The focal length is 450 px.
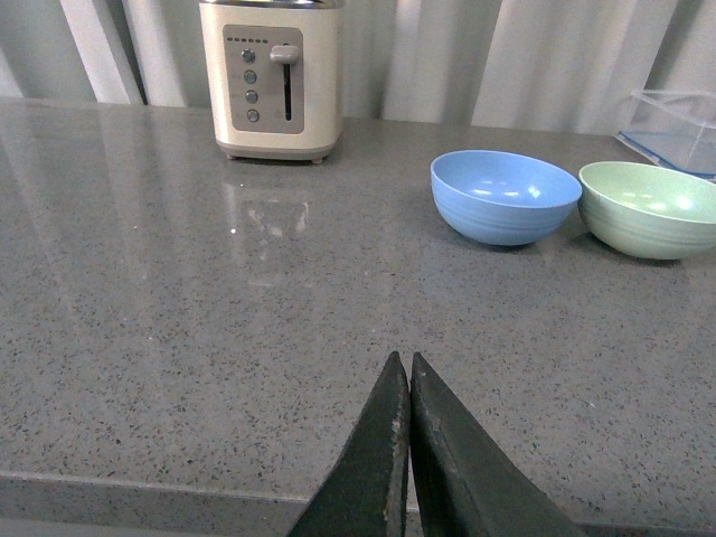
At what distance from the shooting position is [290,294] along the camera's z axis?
1.076ft

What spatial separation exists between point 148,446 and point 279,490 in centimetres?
7.0

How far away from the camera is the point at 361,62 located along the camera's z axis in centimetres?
73.1

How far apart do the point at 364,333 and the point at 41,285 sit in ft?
0.785

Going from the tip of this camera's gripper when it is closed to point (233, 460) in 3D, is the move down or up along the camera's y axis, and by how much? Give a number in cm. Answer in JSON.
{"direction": "down", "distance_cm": 6.8}

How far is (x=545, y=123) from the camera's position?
0.764 m

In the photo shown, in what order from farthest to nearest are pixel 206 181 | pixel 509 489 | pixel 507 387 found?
pixel 206 181 > pixel 507 387 > pixel 509 489

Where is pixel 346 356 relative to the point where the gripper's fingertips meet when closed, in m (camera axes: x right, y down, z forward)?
(-0.016, 0.029, 0.175)

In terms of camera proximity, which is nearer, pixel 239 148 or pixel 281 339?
pixel 281 339

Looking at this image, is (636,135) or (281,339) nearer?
(281,339)

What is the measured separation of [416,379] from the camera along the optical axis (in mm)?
88

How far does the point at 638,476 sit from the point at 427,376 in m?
0.194

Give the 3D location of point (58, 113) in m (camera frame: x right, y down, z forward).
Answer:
(-0.482, -0.260, 0.711)

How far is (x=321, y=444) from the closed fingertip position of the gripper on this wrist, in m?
0.140

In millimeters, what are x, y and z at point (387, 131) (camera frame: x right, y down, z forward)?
(47, -228, 706)

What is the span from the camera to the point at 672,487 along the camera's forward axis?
21.3cm

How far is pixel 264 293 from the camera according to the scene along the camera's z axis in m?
0.328

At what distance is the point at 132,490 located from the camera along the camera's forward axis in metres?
0.202

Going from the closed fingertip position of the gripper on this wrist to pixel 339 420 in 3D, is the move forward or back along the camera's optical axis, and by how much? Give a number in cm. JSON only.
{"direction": "forward", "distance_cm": 13.4}

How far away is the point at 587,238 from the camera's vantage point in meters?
0.426

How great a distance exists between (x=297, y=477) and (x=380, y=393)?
0.148 meters

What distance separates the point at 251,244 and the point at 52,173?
294mm

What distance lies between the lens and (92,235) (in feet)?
1.281

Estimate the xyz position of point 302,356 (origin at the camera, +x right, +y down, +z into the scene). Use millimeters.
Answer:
(-34, 50, 275)

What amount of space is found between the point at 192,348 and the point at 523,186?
34.2 centimetres

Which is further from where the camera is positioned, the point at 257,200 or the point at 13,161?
the point at 13,161

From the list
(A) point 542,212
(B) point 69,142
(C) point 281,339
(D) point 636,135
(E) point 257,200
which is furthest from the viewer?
(D) point 636,135
